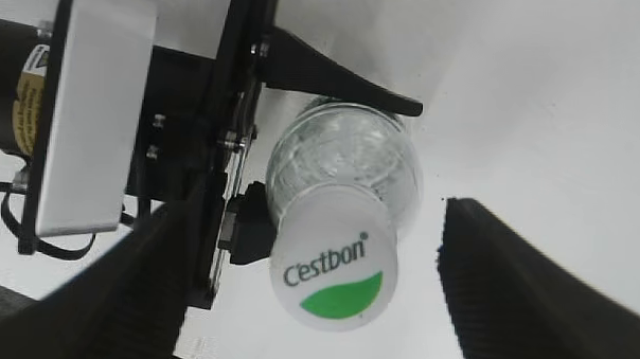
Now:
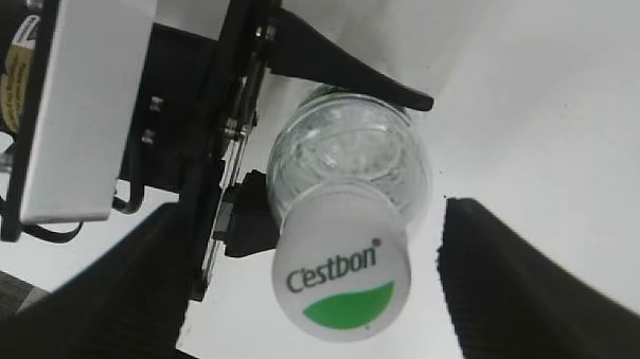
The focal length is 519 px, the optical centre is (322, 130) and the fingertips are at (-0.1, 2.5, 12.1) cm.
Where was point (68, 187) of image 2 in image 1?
[79, 200]
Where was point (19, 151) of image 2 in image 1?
[34, 169]
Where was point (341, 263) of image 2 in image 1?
[333, 256]
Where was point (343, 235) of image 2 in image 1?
[334, 231]
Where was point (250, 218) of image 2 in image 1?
[252, 226]
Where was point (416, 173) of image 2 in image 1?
[408, 174]
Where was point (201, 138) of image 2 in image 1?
[203, 151]
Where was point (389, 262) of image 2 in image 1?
[377, 253]
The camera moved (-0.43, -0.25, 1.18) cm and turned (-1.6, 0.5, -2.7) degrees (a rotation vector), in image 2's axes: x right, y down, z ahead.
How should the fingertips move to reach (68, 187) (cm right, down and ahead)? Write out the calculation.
In image 1: (79, 200)
Lens distortion: small
With the camera's turn undone = (79, 200) rotated by (1.6, -0.5, 2.7) degrees = (72, 174)
Parallax in y = 174 − 187 = -13 px
Pixels from centre = 174 − 130 = 44 px
Depth = (focal length × move down − pixels from centre × move ahead) / parallax = (519 × (-0.25) − 44 × 1.18) / (-13) = (-129.75 − 51.92) / (-13) = -181.67 / (-13) = 14.0 cm
Right of the camera = (x − centre x) × depth / focal length = (68 − 322) × 14.0 / 519 = -6.9 cm
Down from the camera = (y − centre y) × depth / focal length = (187 − 130) × 14.0 / 519 = 1.5 cm
From the fingertips = (right, down, depth) − fingertips = (-6.9, 1.5, 14.0) − (-0.1, 2.5, 12.1) = (-6.8, -1.0, 1.9) cm
Is that point where the fingertips would close? no
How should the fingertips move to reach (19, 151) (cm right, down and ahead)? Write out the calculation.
In image 1: (34, 169)
Lens distortion: small
With the camera's turn undone = (34, 169) rotated by (1.6, -0.5, 2.7) degrees = (27, 141)
Parallax in y = 141 − 151 = -10 px
Pixels from centre = 141 − 130 = 11 px
Depth = (focal length × move down − pixels from centre × move ahead) / parallax = (519 × (-0.25) − 11 × 1.18) / (-10) = (-129.75 − 12.98) / (-10) = -142.73 / (-10) = 14.3 cm
Right of the camera = (x − centre x) × depth / focal length = (19 − 322) × 14.3 / 519 = -8.3 cm
Down from the camera = (y − centre y) × depth / focal length = (151 − 130) × 14.3 / 519 = 0.6 cm
From the fingertips = (right, down, depth) − fingertips = (-8.3, 0.6, 14.3) − (-0.1, 2.5, 12.1) = (-8.2, -1.9, 2.2) cm
Is that point where the fingertips would close? no
